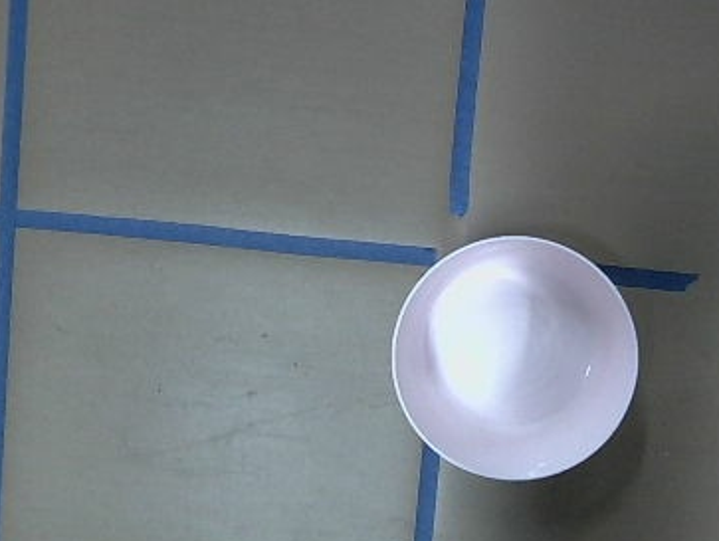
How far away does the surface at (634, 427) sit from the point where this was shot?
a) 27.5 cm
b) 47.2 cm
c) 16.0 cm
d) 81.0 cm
b
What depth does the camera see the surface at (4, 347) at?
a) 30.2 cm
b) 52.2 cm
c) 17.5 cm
b
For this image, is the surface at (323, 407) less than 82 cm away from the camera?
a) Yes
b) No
a
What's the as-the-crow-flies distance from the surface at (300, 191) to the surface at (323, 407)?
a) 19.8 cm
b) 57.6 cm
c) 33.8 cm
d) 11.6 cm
d
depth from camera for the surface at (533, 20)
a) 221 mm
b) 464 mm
b
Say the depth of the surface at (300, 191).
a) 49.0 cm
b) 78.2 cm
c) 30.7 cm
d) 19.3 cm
a
